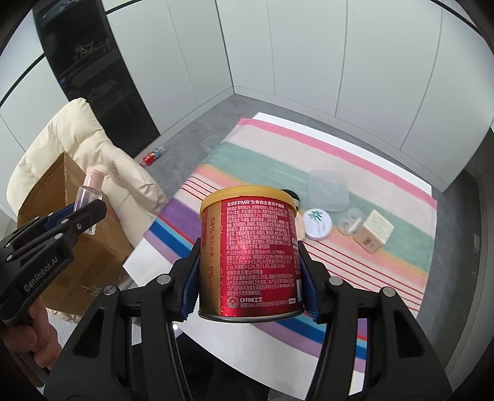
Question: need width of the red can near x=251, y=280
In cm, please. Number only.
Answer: 4.7

